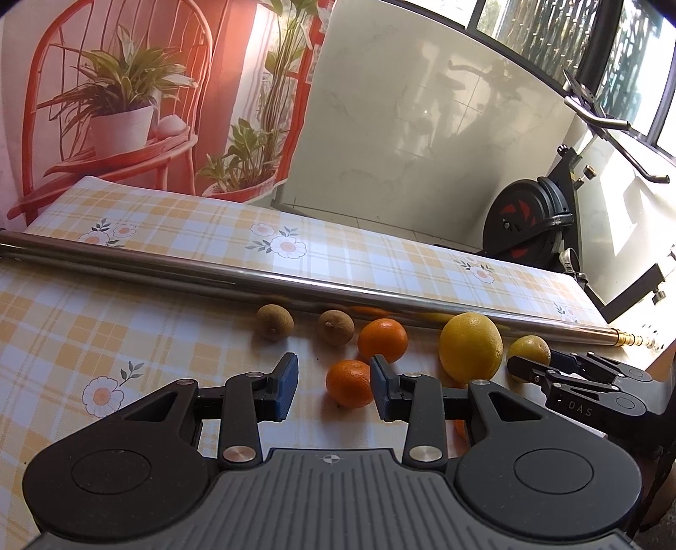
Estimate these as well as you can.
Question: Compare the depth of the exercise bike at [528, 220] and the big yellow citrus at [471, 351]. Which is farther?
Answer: The more distant is the exercise bike.

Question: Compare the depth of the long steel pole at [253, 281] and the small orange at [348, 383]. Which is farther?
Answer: The more distant is the long steel pole.

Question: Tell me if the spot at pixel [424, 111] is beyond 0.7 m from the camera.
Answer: Yep

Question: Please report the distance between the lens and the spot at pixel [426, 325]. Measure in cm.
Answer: I'd estimate 28 cm.

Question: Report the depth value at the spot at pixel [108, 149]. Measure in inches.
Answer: Roughly 17 in.

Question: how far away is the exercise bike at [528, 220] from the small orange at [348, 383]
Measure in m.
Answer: About 1.22 m.

